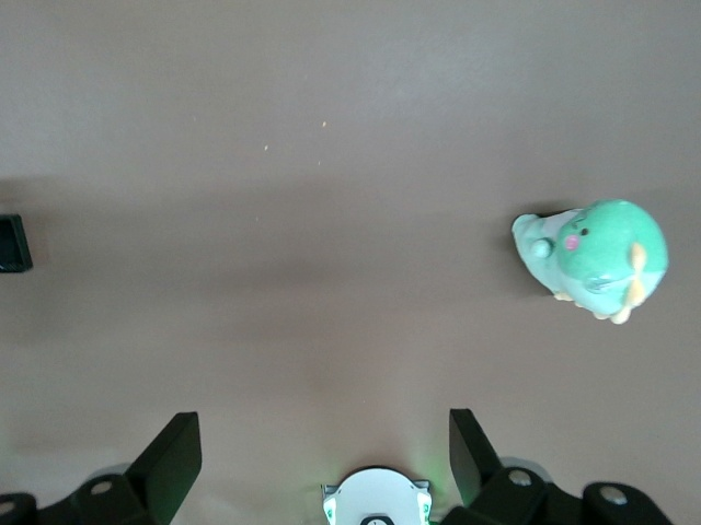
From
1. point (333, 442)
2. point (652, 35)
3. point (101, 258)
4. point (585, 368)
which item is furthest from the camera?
point (333, 442)

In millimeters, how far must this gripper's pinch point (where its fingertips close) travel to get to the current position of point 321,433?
587

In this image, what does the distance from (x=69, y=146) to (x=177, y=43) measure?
20.4 cm

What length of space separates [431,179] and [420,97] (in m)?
0.106

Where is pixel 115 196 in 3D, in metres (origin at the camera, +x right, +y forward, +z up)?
(-0.330, 0.584, 0.094)

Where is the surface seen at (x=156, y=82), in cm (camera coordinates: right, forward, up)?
(-25.2, 53.7, 23.2)

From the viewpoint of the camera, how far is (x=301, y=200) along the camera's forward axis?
22.93 inches

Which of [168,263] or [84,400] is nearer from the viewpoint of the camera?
[168,263]

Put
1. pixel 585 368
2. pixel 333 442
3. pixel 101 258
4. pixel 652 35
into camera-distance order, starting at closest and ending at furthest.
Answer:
pixel 652 35 < pixel 101 258 < pixel 585 368 < pixel 333 442

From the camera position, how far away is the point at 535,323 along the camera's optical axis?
2.086ft

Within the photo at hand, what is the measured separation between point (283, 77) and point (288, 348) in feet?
1.269

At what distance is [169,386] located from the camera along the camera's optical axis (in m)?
0.680

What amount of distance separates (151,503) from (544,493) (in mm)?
102

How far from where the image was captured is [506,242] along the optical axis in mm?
597

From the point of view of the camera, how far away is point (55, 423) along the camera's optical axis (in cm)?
70.7

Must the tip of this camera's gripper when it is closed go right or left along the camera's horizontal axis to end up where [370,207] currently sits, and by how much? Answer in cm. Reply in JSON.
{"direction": "right", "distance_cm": 3.5}

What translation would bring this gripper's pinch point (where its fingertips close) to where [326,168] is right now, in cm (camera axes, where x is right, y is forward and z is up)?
(-2.4, 40.5, 18.8)

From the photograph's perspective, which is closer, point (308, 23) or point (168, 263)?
point (308, 23)

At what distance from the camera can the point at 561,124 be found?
1.791 feet

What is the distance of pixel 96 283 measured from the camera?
2.052ft

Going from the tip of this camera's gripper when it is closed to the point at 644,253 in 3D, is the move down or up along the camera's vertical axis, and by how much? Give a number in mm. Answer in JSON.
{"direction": "up", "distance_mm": 71}

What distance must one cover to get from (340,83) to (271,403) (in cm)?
49.3

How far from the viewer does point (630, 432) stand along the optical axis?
695 mm

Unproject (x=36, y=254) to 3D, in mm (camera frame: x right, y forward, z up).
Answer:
(-461, 612, 14)

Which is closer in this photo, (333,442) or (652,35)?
(652,35)

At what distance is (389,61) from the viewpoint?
52.6cm

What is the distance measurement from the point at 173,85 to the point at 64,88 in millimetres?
142
